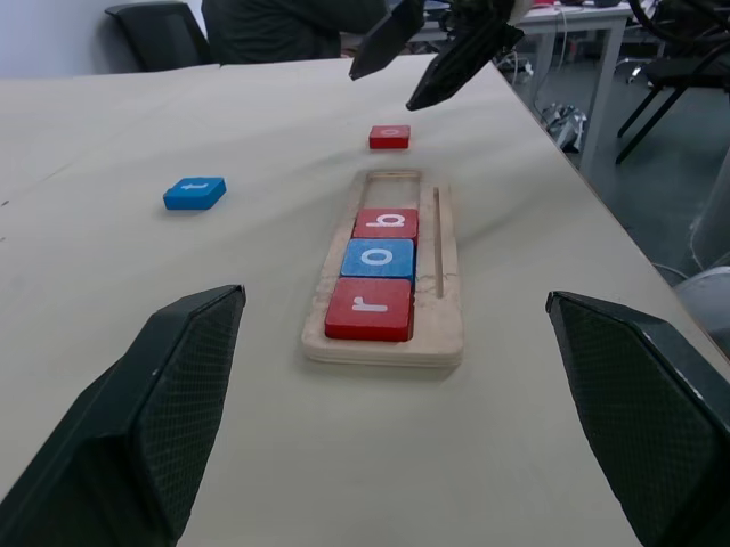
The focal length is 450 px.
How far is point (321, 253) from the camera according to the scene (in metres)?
0.223

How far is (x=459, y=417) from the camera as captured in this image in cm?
14.0

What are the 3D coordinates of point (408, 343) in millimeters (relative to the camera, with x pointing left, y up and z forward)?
(-16, -24, 158)

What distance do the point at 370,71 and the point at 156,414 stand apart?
1.139 ft

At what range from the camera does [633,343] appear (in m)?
0.072

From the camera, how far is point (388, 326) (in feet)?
0.522

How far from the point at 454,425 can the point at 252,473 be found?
0.199 feet

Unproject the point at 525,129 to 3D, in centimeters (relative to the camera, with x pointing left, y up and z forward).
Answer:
(-12.9, 11.7, 35.4)

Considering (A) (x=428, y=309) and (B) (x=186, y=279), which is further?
(B) (x=186, y=279)

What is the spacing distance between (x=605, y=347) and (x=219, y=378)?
0.072 m

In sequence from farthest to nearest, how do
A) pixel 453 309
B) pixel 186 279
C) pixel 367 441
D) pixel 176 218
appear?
pixel 176 218
pixel 186 279
pixel 453 309
pixel 367 441

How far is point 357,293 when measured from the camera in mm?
176

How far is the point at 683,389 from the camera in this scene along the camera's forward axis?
6.2cm

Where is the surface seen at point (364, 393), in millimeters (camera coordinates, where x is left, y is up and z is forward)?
(-1, -39, 151)

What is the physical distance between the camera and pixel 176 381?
0.219 feet

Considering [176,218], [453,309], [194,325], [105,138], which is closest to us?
[194,325]

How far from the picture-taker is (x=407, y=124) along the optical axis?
35.6 cm

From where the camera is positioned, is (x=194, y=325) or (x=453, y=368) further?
(x=453, y=368)

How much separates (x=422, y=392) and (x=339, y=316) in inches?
1.59

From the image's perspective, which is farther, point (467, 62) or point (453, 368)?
point (467, 62)

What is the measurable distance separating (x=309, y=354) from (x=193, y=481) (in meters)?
0.090

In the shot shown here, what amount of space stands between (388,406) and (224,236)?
144 millimetres

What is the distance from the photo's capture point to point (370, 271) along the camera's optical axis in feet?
0.614
